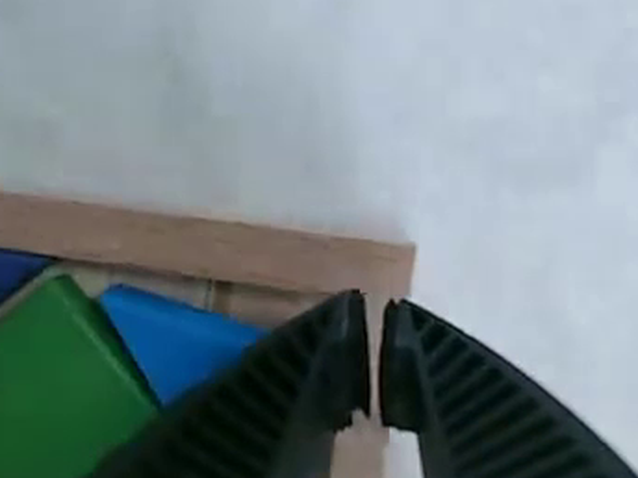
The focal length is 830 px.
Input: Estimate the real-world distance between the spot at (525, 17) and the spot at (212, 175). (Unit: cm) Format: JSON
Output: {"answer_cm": 6.2}
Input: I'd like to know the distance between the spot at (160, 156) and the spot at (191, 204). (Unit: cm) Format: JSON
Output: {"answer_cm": 1.0}
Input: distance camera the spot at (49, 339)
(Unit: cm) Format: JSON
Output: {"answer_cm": 14.8}
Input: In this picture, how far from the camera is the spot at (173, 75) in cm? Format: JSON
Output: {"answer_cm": 14.9}
